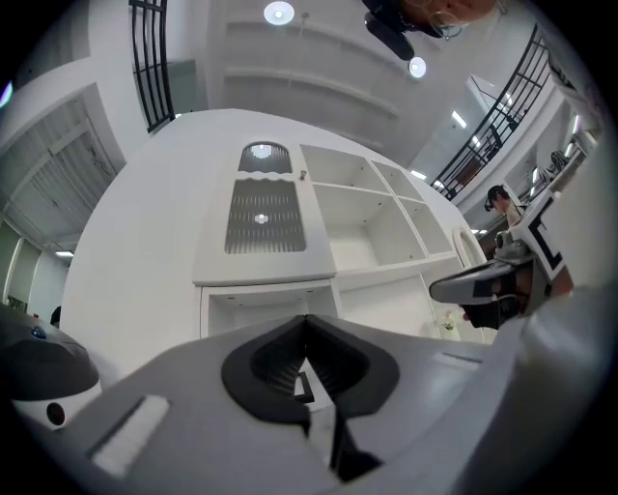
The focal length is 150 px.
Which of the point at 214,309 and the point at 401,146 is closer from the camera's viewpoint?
the point at 214,309

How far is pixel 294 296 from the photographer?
15.05 inches

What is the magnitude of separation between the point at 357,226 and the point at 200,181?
0.909 meters

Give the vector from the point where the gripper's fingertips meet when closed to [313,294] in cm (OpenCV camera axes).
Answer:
(0.8, 8.0, 27.3)

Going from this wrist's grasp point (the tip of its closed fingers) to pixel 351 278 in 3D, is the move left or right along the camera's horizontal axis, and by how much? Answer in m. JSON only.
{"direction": "right", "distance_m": 0.113}

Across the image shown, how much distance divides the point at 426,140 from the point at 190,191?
597.1 centimetres

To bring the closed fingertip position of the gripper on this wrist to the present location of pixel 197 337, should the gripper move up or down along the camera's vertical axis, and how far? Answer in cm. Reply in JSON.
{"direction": "down", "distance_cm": 11.3}

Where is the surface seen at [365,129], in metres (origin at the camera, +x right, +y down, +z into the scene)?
(1.748, -3.516, 3.530)

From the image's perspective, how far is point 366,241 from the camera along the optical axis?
0.725m

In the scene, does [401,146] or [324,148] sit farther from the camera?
[401,146]

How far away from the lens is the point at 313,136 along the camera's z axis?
52.35 inches

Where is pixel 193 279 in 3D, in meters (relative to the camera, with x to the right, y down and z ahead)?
(-0.216, 0.065, 0.232)

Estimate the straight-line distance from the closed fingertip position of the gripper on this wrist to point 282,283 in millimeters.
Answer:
190

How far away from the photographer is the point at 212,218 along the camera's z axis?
0.305 m

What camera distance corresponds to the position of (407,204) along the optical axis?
63.6cm

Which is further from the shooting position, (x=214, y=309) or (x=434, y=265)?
(x=434, y=265)

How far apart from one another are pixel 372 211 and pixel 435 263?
367mm

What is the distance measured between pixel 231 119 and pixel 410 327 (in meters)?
2.394

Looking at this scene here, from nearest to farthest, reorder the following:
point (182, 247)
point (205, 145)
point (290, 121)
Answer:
point (182, 247) → point (205, 145) → point (290, 121)

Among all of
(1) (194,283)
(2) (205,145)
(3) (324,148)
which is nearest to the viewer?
(1) (194,283)

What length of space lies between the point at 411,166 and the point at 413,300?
5.347 meters

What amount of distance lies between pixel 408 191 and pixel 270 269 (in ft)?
3.007

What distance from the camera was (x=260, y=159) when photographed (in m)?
0.462

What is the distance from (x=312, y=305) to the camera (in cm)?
43.3

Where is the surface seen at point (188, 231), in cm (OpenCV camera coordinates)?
(-50.7, -6.0, 52.1)

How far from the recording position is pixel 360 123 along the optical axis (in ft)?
11.235

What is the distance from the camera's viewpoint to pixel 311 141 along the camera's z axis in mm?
1239
